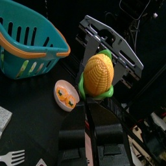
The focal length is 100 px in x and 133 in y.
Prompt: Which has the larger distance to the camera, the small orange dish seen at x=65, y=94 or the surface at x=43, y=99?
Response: small orange dish seen at x=65, y=94

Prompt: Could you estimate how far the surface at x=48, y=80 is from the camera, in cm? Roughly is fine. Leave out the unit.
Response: 43

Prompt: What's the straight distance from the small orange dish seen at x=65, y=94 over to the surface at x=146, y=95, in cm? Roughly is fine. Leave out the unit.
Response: 57

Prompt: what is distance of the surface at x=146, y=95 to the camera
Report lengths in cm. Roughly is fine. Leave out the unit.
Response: 69

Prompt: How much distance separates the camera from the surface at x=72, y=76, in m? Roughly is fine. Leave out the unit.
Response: 0.57

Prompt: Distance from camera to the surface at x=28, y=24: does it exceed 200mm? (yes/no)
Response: Yes

